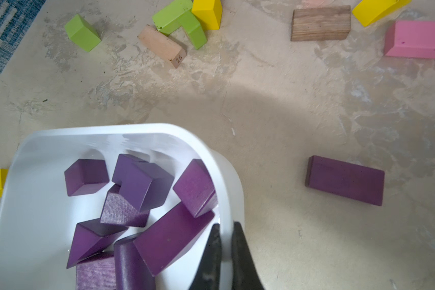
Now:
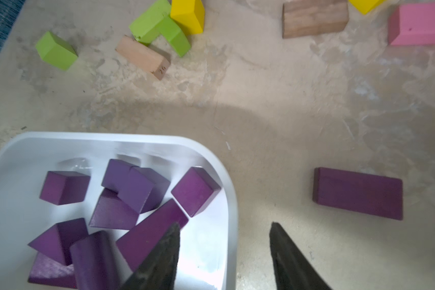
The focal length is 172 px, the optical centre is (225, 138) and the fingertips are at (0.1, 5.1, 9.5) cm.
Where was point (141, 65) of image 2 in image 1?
[160, 53]
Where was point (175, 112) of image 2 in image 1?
[187, 98]
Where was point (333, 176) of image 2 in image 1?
[325, 164]
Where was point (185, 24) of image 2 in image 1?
[204, 19]
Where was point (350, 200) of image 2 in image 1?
[338, 185]
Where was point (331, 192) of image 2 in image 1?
[321, 178]
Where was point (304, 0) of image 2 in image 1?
[312, 8]
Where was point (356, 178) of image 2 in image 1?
[344, 167]
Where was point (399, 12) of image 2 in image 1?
[395, 27]
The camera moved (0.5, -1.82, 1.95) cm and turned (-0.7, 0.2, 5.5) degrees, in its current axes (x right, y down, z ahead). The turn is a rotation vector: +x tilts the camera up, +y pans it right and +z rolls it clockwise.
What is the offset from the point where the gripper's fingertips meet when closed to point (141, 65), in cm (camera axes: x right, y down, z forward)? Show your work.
In image 1: (160, 53)
Lens distortion: small, but non-square pixels can throw off triangulation
Estimated depth ≈ 21.1 cm
Right of the camera ≈ -10.3 cm
Down from the camera ≈ -8.4 cm
Offset = (right, down, depth) − fingertips = (-10.3, -8.4, 21.1) − (0.1, 5.1, 9.5) = (-10.4, -13.5, 11.6) cm
If I closed now, would that point be between the fingertips? no
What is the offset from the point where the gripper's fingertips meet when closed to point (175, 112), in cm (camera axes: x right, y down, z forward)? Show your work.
In image 1: (187, 98)
Lens distortion: small
Without the rotation = (187, 98) rotated by (0.7, -0.2, -5.5) degrees = (182, 100)
Disparity in y = 100 − 112 = -12 px
Pixels from centre = 100 − 138 = -38 px
Depth = (focal length × move down − pixels from centre × move ahead) / disparity = (172 × (-1.82) − (-38) × 1.95) / (-12) = (-313.04 − (-74.1)) / (-12) = -238.94 / (-12) = 19.9 cm
Right of the camera ≈ -5.8 cm
Down from the camera ≈ -2.8 cm
Offset = (right, down, depth) − fingertips = (-5.8, -2.8, 19.9) − (0.1, 5.1, 9.5) = (-5.9, -7.9, 10.4) cm
If I closed now, would that point be between the fingertips? no
